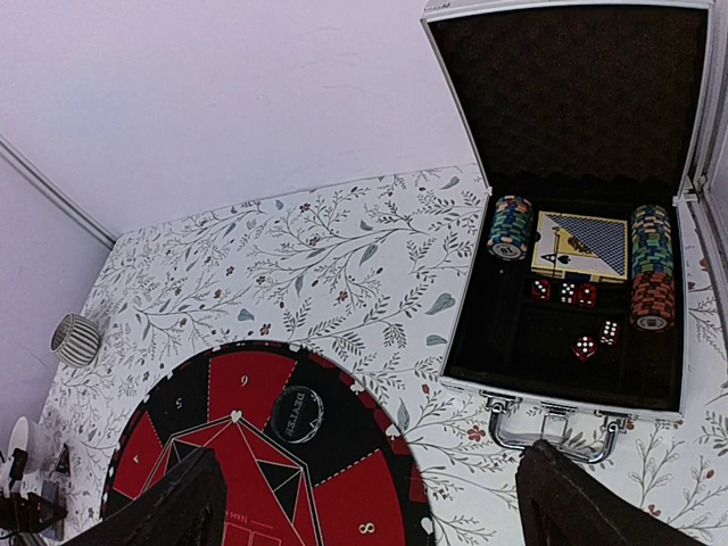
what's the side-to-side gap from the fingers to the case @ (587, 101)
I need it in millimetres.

174 millimetres right

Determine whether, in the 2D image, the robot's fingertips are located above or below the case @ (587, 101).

below

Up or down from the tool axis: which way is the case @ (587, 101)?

up

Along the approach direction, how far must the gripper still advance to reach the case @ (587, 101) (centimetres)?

approx. 22.1 centimetres

